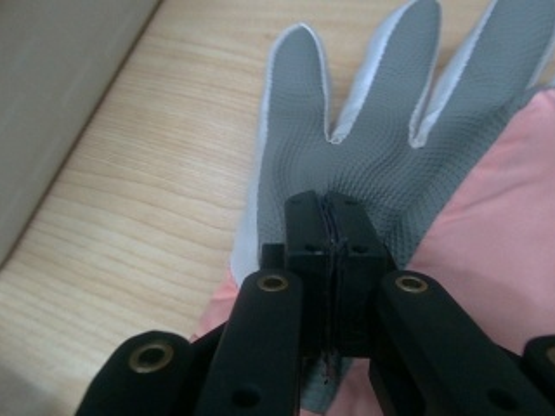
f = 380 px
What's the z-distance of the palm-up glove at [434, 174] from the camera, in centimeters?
Somewhere near 13.0 cm.
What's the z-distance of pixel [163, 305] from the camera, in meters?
Approximately 0.156 m.
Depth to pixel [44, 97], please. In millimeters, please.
The depth is 178 mm.
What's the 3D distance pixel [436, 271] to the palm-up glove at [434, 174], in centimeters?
About 3.6 cm.
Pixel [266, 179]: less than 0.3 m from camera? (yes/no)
yes
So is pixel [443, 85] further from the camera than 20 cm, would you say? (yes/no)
no
